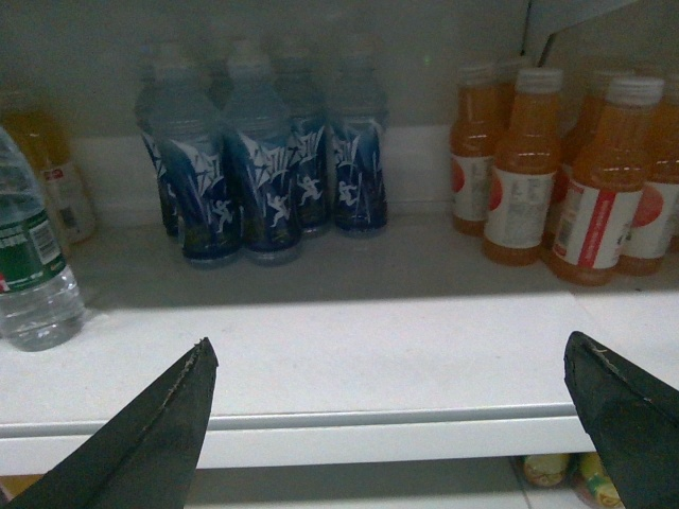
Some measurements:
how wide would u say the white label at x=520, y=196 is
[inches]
2.2 in.
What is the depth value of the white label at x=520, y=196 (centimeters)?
43.3 cm.
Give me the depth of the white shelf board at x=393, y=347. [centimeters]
36.4 cm.
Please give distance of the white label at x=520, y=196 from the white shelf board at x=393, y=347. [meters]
0.207 m.
